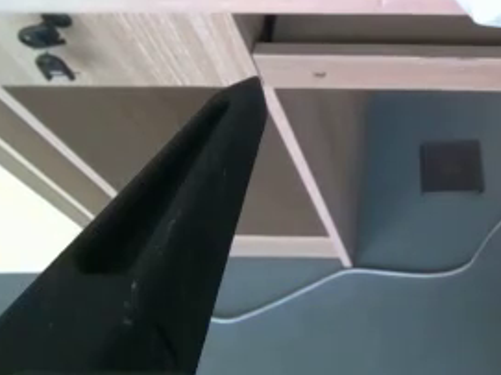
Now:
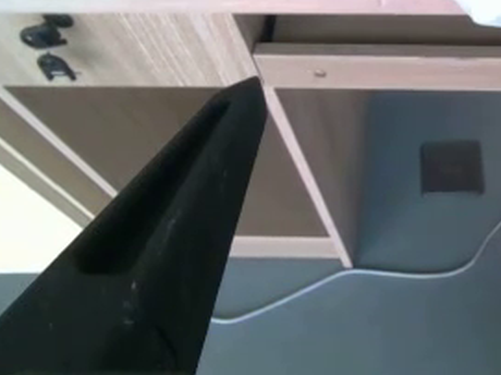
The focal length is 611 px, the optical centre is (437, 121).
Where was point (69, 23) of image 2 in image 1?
[68, 22]
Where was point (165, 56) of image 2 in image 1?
[164, 56]
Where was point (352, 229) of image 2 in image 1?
[351, 229]
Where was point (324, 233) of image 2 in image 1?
[324, 233]
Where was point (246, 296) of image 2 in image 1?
[246, 295]
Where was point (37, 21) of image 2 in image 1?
[36, 21]
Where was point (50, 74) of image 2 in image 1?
[49, 74]
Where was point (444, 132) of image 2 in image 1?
[444, 131]
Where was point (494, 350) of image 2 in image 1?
[494, 349]
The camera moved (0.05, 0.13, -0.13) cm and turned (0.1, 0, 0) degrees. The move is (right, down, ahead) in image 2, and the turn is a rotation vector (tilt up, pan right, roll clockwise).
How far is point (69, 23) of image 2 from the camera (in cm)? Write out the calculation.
In image 1: (68, 22)
Lens distortion: small
Without the rotation = (68, 22) rotated by (-0.1, 0, 0) degrees = (68, 23)
Shift in x = 68 - 69 = -1 px, too small to triangulate
Estimated depth: about 49.1 cm
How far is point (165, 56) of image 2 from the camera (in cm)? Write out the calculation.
In image 1: (164, 56)
Lens distortion: small
Without the rotation = (164, 56) rotated by (-0.1, 0, 0) degrees = (164, 57)
Shift in x = 164 - 165 = -1 px, too small to triangulate
Estimated depth: about 53.2 cm
